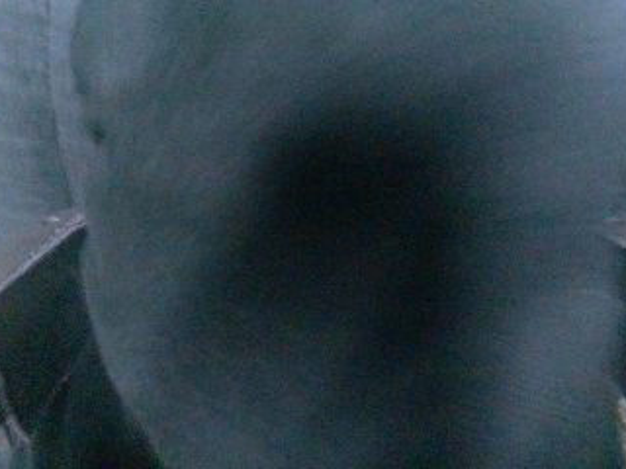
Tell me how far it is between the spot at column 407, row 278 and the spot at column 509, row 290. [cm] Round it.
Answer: 2 centimetres
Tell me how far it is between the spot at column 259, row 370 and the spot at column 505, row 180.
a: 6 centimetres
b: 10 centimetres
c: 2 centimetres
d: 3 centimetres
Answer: a
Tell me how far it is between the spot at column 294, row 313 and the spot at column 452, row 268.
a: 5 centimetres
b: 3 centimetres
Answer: b
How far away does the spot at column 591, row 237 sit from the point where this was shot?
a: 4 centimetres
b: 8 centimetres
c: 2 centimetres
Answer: b
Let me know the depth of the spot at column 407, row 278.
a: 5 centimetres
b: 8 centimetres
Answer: b
